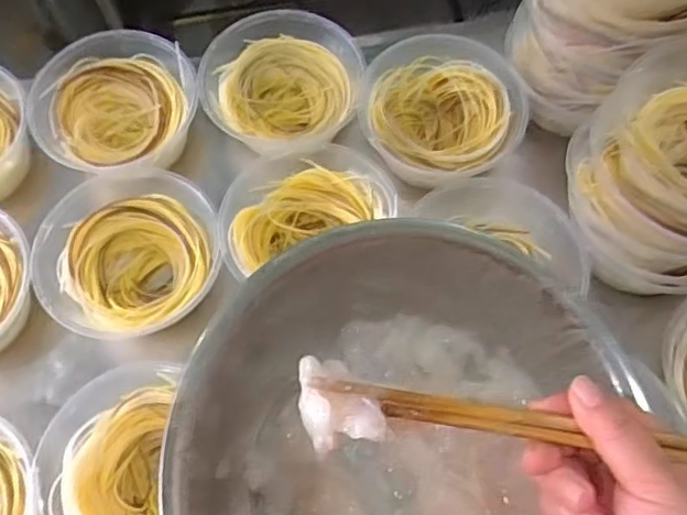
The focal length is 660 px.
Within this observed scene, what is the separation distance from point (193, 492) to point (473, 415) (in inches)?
5.92

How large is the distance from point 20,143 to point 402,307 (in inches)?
17.79

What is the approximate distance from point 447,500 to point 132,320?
32.9 cm

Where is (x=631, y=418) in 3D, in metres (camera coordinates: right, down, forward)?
(0.140, 0.078, 0.322)

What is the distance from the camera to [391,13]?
184.6 cm

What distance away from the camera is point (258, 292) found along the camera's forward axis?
0.350 metres

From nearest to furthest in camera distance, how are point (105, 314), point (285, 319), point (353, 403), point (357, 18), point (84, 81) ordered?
point (353, 403)
point (285, 319)
point (105, 314)
point (84, 81)
point (357, 18)

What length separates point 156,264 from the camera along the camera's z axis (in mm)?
660

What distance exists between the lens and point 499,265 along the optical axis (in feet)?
1.334

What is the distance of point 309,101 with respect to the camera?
727 millimetres

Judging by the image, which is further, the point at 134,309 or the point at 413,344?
the point at 134,309

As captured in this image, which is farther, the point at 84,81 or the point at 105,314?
the point at 84,81

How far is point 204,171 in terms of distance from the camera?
75.2 cm

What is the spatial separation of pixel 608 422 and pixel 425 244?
5.54 inches

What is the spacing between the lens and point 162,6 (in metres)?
1.893

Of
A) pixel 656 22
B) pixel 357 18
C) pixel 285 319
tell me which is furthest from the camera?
pixel 357 18

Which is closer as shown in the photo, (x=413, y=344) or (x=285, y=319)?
(x=285, y=319)

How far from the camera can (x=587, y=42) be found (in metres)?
0.586

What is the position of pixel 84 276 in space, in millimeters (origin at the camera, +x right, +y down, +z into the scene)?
(-242, 18, 619)

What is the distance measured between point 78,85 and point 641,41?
551 millimetres

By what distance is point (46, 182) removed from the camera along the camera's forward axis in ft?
2.404

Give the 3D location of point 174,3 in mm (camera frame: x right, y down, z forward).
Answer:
(-491, -738, 1927)

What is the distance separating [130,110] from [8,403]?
1.082 ft
